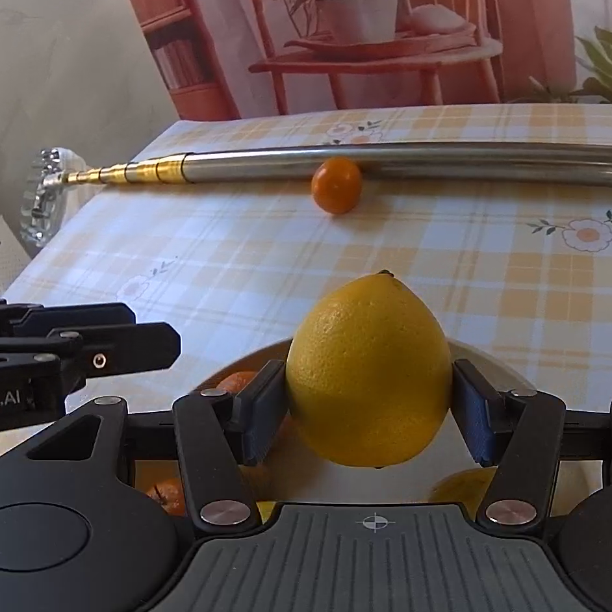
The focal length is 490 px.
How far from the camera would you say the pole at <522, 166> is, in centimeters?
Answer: The depth is 30.6 cm.
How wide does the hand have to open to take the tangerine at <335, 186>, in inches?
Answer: Best guess: 1.4 in.
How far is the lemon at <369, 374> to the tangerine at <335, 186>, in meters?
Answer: Straight line: 0.228 m.
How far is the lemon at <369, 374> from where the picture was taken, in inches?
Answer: It's roughly 4.6 in from the lens.
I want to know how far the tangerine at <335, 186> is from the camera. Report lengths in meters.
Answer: Somewhere near 0.330 m.
